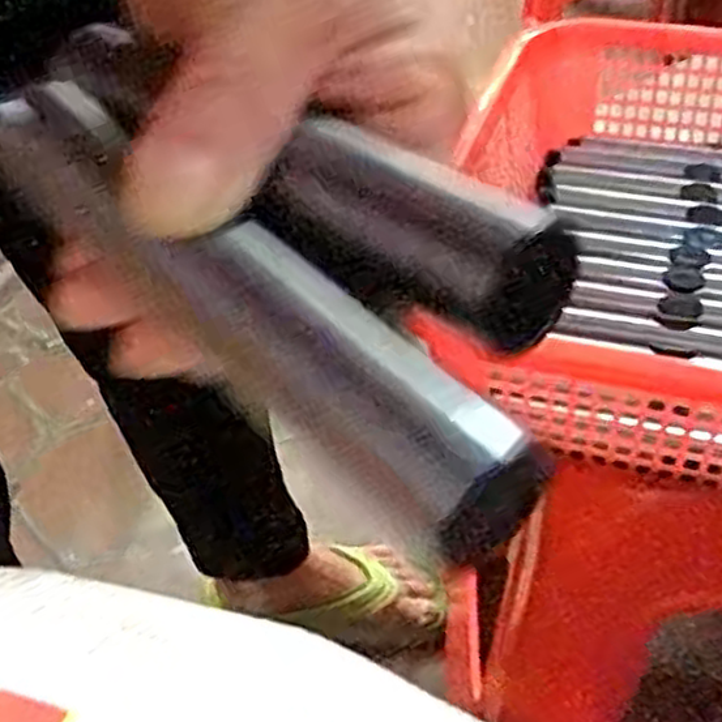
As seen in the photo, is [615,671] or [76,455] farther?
[76,455]

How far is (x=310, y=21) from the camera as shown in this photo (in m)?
0.183

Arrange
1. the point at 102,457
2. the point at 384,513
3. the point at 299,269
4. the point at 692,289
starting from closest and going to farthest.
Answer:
the point at 384,513 < the point at 299,269 < the point at 692,289 < the point at 102,457

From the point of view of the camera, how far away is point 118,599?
0.284 metres

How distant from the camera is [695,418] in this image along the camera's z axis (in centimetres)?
39.8

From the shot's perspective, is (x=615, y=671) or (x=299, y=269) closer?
(x=299, y=269)

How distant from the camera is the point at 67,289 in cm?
19.3

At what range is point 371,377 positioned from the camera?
15.3 centimetres

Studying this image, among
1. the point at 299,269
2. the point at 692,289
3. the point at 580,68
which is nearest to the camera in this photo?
the point at 299,269

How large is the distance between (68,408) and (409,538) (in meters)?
1.204

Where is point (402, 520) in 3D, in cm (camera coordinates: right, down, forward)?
(0.6, 2.5, 14.6)

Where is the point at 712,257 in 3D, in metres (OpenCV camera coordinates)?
(0.209, -0.062, 0.559)

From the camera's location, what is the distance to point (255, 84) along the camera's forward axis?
0.175 meters

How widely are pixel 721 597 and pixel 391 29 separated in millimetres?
395

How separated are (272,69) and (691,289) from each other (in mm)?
402

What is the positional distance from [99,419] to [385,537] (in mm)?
1179

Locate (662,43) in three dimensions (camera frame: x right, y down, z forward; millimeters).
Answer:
(215, -226, 666)

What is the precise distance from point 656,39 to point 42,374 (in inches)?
36.60

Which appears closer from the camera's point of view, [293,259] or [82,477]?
[293,259]

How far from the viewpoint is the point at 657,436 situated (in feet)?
1.379

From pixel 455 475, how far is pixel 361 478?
0.017 meters

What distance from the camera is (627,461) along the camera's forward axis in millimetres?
441

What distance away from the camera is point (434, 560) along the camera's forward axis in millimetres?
143
